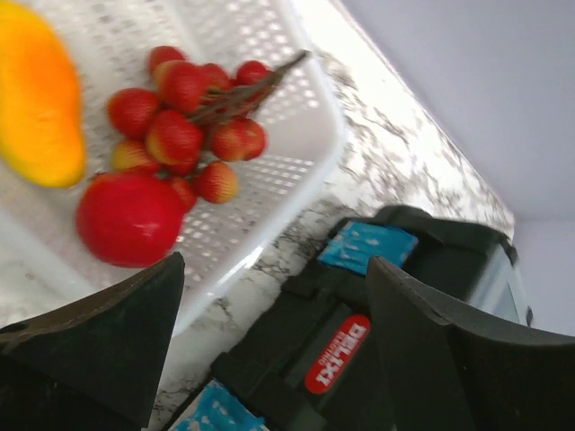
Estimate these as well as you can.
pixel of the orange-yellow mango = column 40, row 109
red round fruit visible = Yes.
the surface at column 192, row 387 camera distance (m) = 0.36
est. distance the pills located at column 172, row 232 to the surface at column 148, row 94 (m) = No pills in view.
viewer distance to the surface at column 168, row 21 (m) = 0.32
